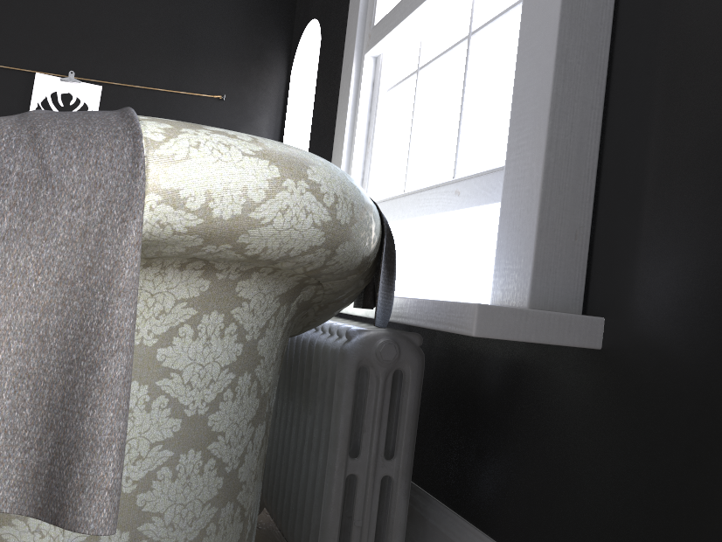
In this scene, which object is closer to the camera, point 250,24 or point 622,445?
point 622,445

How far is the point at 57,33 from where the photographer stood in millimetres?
5007

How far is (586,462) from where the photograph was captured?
1.61 m

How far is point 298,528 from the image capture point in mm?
2281

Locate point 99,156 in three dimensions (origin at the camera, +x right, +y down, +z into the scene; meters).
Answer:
(-0.33, -0.15, 1.00)

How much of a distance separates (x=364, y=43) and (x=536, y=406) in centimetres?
194

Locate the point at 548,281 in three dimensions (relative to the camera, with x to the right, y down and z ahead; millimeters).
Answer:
(402, 24, 1657)

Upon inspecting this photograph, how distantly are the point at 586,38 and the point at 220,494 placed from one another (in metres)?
1.21

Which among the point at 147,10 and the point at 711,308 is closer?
the point at 711,308

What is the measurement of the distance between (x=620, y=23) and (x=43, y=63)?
4263 millimetres

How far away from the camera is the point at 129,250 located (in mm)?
995

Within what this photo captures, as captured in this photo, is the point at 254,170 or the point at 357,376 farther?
the point at 357,376

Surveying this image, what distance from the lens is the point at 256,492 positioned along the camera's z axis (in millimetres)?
1596

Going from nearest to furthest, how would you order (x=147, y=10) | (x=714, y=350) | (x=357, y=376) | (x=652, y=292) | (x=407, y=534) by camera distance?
(x=714, y=350), (x=652, y=292), (x=357, y=376), (x=407, y=534), (x=147, y=10)

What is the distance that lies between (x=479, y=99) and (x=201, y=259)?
131 centimetres

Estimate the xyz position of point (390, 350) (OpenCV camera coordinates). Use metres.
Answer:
(0.08, 0.21, 2.05)

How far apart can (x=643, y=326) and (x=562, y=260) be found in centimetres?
25

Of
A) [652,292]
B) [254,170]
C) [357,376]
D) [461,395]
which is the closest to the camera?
[254,170]

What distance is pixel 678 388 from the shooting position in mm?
1377

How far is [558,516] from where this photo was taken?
5.52ft

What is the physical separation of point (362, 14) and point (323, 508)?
2.11 metres

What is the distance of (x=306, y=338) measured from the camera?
2.47m

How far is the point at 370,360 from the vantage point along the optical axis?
2062 mm
